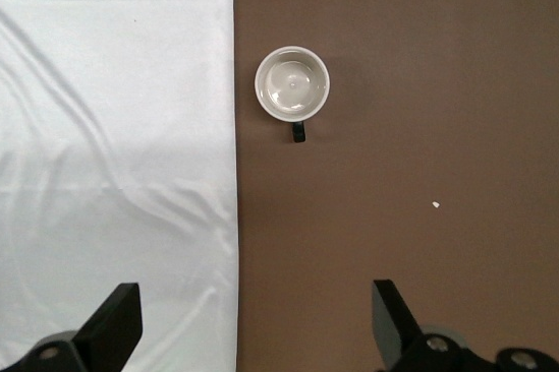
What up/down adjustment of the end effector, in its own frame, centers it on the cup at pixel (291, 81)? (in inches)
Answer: You'd move 4.0in up.
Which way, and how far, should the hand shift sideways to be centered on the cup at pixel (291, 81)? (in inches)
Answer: Roughly 1.1in right for the cup at pixel (291, 81).
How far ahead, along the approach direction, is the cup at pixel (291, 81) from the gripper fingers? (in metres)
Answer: 0.429m forward.
